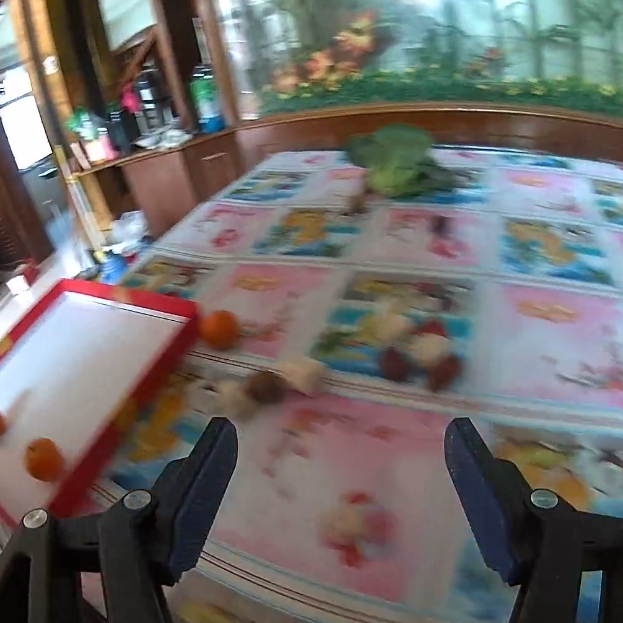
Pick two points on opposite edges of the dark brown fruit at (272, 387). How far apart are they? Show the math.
True size ≈ 2.9 cm
Endpoints: (245, 387), (287, 387)
Size in pixels = 287 − 245 = 42 px
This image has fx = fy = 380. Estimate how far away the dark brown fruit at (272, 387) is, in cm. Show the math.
Distance from the camera = focal length × true size / size in pixels = 380 × 2.9 / 42 = 26.2 cm
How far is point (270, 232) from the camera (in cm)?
48.2
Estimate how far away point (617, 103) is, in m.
0.907
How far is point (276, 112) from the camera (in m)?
1.351
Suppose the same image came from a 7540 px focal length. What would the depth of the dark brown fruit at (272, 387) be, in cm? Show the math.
Distance from the camera = focal length × true size / size in pixels = 7540 × 2.9 / 42 = 520.6 cm
